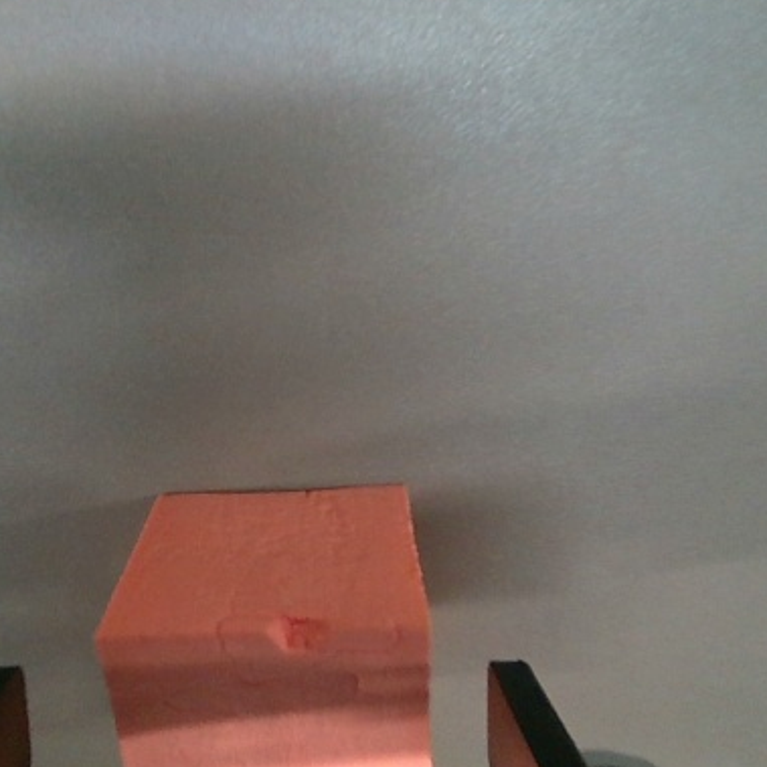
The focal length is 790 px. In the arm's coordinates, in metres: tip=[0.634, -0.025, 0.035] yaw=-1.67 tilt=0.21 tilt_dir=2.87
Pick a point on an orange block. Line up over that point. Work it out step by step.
Orange block: at (276, 697)
Going straight down, the gripper lands at: (259, 678)
Offset right in the image ≈ 0.005 m
Offset up in the image ≈ 0.013 m, after correcting for the viewing angle (in raw pixels, the point is below the landing spot)
Image right, in the arm's axes = (cos(yaw), sin(yaw)) = (cos(-1.67), sin(-1.67)) = (-0.099, -0.995)
Image up, in the arm's axes = (-sin(yaw), cos(yaw)) = (0.995, -0.099)
Move = offset right × image right + offset up × image up = 0.005 × (-0.099, -0.995) + 0.013 × (0.995, -0.099) = (0.012, -0.006) m
Target = tip + move = (0.634, -0.025) + (0.012, -0.006) = (0.646, -0.031) m
Length of the move = √(0.012² + (-0.006)²) = 0.013 m
Lined up to begin with (within 0.02 m)? 0.013 < 0.02, so yes
